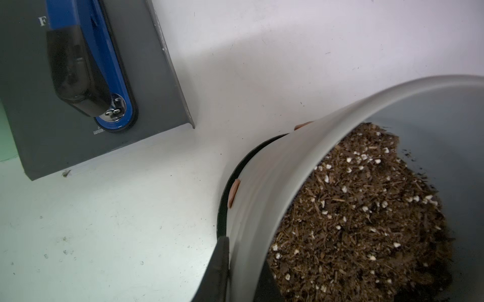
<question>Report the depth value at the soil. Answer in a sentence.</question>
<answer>From the viewpoint of this photo, the soil is 12.5 cm away.</answer>
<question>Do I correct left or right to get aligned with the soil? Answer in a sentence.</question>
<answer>For alignment with the soil, the direction of travel is right.</answer>
